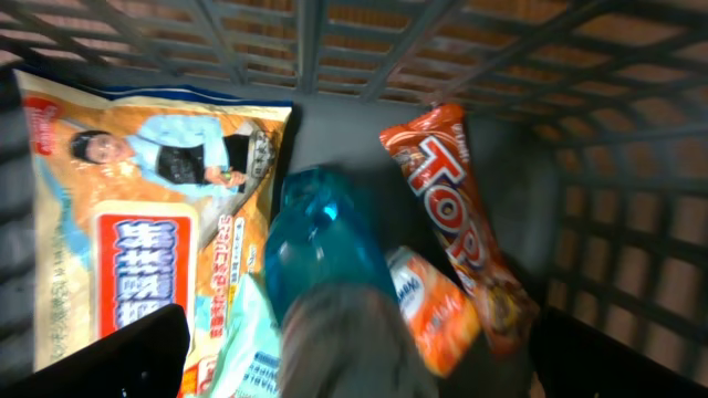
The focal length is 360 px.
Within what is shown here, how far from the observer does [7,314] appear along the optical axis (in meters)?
0.21

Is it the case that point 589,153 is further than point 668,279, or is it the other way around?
point 589,153

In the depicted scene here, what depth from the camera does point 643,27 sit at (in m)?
0.10

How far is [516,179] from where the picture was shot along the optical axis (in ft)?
0.82

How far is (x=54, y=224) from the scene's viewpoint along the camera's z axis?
18.0 centimetres

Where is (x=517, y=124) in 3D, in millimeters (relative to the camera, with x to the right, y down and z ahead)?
(107, -50, 237)

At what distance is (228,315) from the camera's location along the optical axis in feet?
0.70

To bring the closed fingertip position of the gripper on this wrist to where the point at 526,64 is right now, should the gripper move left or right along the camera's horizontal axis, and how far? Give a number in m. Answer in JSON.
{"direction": "right", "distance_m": 0.067}

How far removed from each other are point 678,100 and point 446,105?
0.10 metres

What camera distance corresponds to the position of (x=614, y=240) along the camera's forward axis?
0.691 feet

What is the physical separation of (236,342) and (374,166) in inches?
5.35

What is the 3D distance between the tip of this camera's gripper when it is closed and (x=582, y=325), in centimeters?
5.4

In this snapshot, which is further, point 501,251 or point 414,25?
point 501,251

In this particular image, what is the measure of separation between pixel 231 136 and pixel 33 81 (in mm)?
96

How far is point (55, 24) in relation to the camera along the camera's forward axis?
0.462ft

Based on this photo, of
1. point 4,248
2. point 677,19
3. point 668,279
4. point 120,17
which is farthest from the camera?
point 4,248

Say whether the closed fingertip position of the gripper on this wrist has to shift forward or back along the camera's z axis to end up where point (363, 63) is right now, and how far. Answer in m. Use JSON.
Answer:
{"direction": "forward", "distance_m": 0.059}

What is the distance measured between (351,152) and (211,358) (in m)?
0.15

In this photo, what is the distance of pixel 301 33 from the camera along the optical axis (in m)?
0.13

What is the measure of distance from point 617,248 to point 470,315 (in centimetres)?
9.5

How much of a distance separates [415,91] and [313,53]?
0.07 meters

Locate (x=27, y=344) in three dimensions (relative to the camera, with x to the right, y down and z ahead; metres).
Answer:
(-0.202, 0.089, 0.218)

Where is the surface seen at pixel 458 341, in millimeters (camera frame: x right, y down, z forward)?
(67, 93, 235)

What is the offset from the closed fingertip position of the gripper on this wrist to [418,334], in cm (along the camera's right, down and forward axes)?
(4.0, 5.2, 13.2)

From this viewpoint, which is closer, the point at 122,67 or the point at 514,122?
the point at 122,67

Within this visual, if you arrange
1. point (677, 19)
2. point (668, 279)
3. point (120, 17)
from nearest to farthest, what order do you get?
point (677, 19)
point (120, 17)
point (668, 279)

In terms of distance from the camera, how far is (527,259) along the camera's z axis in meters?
0.26
